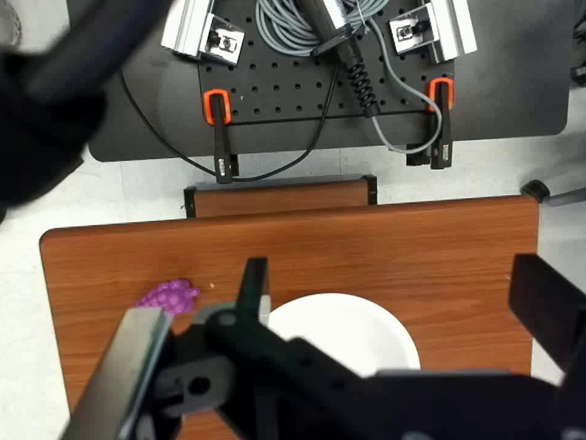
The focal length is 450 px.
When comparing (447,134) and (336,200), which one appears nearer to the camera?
(447,134)

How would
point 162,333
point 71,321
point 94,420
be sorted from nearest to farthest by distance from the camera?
1. point 94,420
2. point 162,333
3. point 71,321

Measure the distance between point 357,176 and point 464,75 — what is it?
2.263 feet

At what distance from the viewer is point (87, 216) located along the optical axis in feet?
3.869

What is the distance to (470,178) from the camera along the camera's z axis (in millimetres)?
1249

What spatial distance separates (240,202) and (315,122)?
60.8 cm

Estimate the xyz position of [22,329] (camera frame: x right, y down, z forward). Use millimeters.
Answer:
(-748, 303, 1282)

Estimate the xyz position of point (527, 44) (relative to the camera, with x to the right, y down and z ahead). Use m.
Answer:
(0.289, -0.216, 0.539)

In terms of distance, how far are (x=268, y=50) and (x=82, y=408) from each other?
0.486 meters

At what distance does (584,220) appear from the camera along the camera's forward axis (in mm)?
1328

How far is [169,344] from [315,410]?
1.78 inches

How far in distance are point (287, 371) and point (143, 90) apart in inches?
20.11

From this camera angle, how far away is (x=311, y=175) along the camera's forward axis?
1.225 metres

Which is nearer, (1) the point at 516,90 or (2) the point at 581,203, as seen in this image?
(1) the point at 516,90

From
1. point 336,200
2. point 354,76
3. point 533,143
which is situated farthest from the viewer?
point 533,143

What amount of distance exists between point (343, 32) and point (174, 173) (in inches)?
31.89

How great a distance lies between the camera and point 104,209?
3.860 feet

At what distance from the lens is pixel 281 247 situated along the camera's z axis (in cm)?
53.3

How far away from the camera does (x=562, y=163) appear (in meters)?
1.256

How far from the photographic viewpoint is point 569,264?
4.466ft

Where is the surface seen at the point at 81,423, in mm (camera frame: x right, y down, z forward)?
(-38, 36, 82)

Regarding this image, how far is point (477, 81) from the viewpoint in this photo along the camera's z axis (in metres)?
0.546
